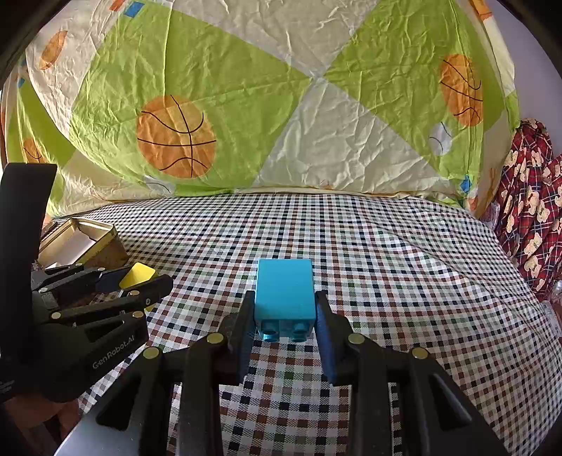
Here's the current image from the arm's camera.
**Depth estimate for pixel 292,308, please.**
Roughly 10.5 cm

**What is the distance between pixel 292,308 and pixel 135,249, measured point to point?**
Roughly 27.2 cm

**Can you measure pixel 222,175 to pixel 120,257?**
Roughly 21.5 cm

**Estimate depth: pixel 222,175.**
Roughly 35.1 cm

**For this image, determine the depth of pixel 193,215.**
Roughly 33.4 cm

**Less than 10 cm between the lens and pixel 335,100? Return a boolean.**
False

